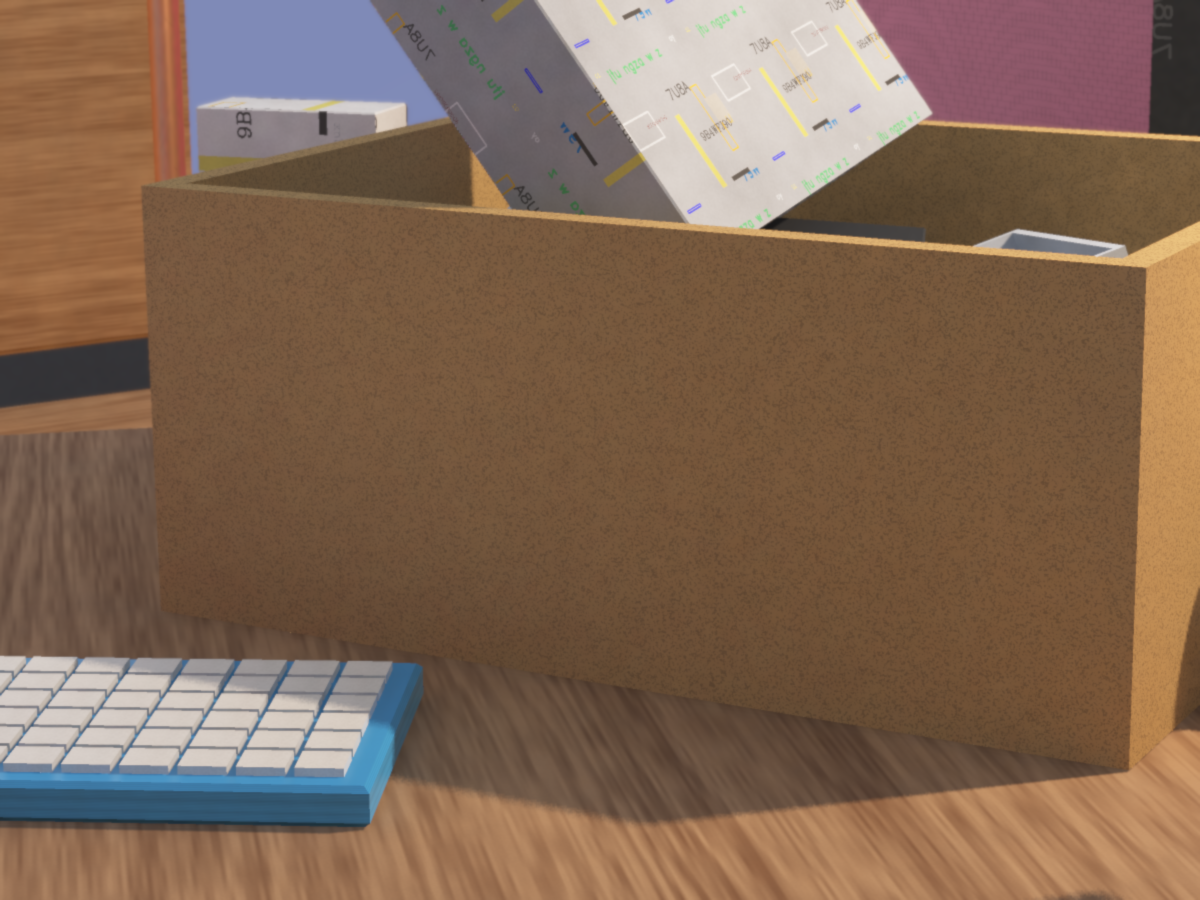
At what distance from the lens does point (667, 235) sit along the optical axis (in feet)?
3.375

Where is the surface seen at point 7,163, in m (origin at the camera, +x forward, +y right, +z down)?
(2.425, -0.485, -0.234)

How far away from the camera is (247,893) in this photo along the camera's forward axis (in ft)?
2.928

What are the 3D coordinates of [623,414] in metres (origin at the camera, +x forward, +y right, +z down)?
(1.053, 0.008, -0.013)

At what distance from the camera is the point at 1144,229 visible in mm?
1246

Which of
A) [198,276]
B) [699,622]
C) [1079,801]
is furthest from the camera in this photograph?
[198,276]

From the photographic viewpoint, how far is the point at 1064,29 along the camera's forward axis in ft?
17.755

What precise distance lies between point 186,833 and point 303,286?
0.816ft

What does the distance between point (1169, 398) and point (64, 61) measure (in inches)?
63.35

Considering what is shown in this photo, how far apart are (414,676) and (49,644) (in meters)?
0.168

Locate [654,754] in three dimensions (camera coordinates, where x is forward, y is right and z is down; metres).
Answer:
(1.009, 0.019, 0.104)

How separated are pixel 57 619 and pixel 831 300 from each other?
0.355 metres

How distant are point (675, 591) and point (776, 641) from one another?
42 millimetres

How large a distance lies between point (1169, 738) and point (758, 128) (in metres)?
0.283

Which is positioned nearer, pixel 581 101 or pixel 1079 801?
pixel 1079 801

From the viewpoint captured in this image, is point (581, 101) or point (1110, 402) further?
point (581, 101)

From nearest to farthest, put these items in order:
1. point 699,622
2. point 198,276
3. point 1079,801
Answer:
point 1079,801, point 699,622, point 198,276

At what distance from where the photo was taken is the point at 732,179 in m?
1.102

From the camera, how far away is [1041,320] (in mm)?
968

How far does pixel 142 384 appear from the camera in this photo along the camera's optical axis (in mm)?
4693

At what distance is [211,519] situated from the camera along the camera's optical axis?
1.153 m

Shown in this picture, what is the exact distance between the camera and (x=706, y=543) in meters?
1.048

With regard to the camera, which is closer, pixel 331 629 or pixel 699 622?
pixel 699 622
